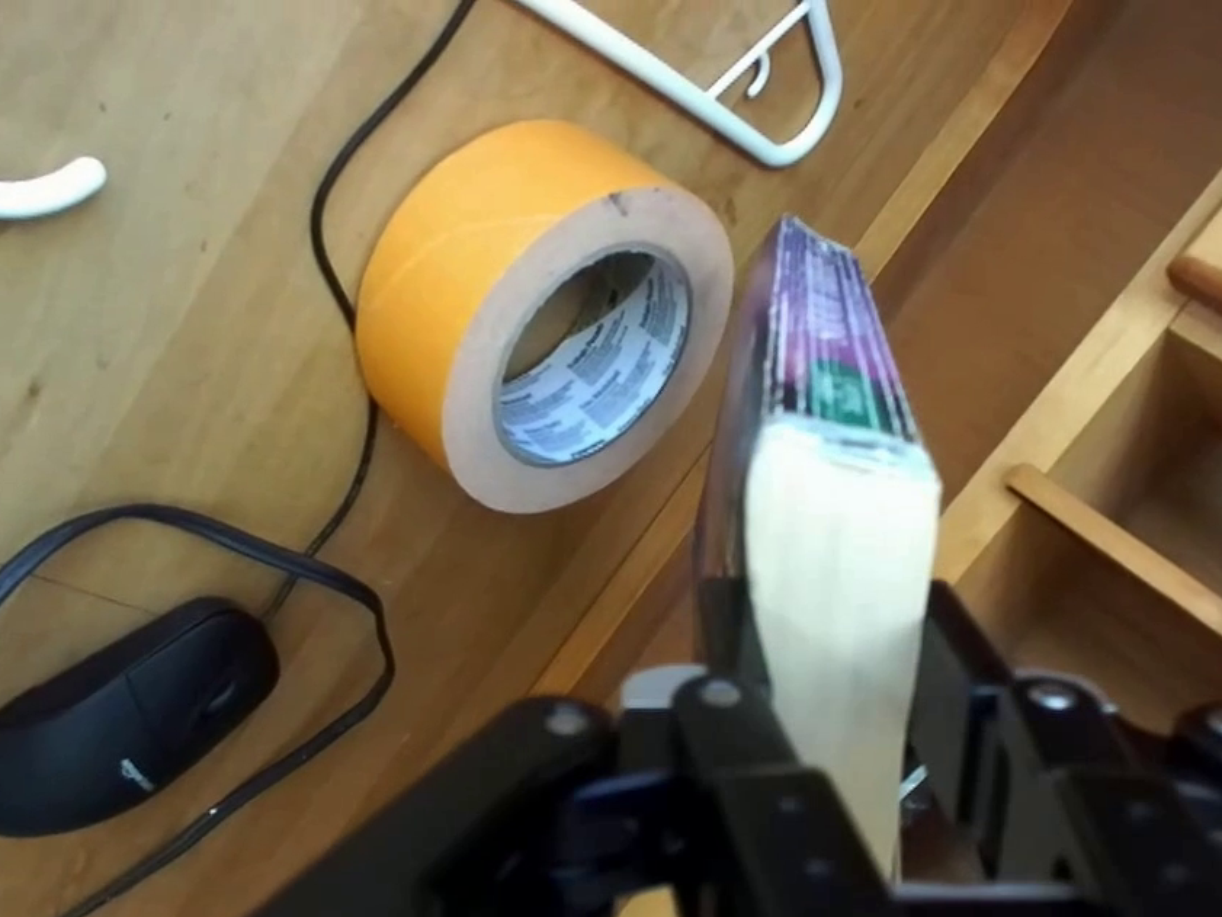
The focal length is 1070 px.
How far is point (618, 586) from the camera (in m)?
0.523
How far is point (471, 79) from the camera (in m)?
0.303
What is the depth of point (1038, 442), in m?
0.333
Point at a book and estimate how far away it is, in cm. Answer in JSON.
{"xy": [843, 523], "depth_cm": 15.7}
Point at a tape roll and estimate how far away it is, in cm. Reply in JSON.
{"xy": [462, 289], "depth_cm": 29.5}
